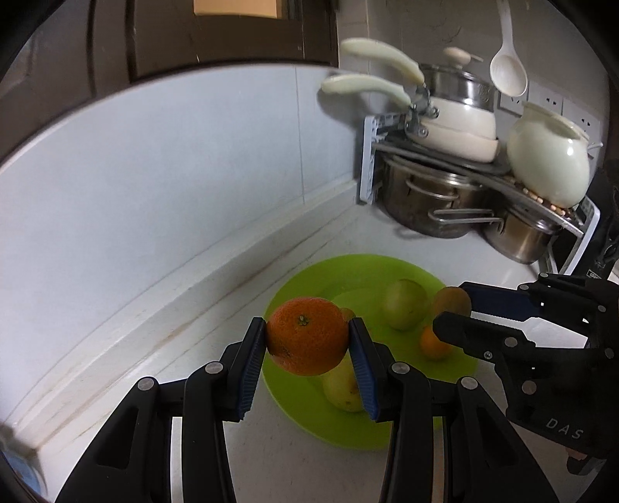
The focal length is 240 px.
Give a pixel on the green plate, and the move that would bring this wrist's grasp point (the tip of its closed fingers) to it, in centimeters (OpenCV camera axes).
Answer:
(298, 282), offset (-1.0, -1.3, 13.1)

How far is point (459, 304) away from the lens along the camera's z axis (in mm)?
114

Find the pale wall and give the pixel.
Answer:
[174,174]

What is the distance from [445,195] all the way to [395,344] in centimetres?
21.6

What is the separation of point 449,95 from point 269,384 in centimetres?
41.6

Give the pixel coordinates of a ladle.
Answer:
(508, 73)

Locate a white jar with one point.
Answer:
[547,163]

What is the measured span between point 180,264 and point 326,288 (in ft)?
0.532

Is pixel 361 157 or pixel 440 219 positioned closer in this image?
pixel 440 219

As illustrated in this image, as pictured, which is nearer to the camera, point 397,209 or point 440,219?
point 440,219

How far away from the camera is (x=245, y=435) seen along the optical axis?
6.16 inches

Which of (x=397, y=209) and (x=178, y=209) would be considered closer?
(x=178, y=209)

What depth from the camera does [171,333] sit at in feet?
0.745

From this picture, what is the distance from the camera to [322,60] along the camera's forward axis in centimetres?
30.1

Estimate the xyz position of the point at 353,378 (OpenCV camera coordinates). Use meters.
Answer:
(0.031, 0.079, 0.147)

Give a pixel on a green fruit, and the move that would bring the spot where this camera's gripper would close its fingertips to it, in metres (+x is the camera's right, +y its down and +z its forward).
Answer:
(404,304), offset (0.089, 0.003, 0.072)

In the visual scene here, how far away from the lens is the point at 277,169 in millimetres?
272

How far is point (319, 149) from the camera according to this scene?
0.312m

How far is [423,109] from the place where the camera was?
0.266m

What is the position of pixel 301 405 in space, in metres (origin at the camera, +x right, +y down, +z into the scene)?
(-0.005, 0.113, 0.164)

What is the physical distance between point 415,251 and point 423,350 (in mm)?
174

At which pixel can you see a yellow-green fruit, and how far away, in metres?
(342, 391), 0.145 metres

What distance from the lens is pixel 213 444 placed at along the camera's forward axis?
0.043 m
